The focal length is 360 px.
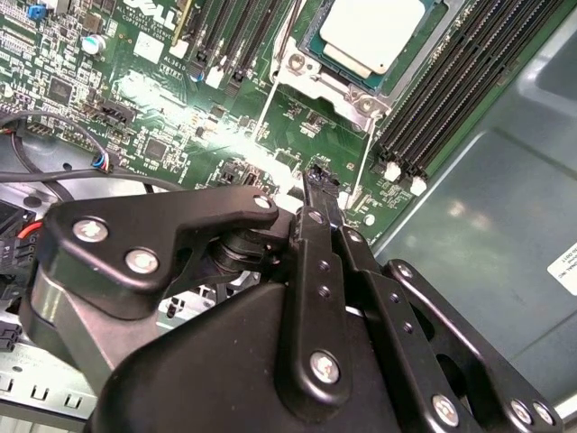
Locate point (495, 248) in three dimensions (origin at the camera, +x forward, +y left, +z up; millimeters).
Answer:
(170, -100, -16)

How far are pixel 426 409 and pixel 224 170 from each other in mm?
185

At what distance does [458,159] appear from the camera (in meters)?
0.22

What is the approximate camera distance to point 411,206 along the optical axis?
0.791 feet

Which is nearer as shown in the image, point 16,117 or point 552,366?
point 552,366

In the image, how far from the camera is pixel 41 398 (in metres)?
0.21

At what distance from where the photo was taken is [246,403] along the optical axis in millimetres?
58

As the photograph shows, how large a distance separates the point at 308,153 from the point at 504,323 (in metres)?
0.14

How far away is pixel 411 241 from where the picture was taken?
0.754 feet

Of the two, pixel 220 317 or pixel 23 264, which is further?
pixel 23 264

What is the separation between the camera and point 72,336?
2.62 inches

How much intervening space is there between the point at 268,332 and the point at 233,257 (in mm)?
38

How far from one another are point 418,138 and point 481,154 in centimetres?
3.6

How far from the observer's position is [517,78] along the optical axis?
0.20m

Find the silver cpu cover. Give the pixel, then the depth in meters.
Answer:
(371, 32), 0.180 meters

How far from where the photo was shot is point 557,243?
0.14 metres

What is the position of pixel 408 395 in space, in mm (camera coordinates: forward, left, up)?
(68, -23, -35)
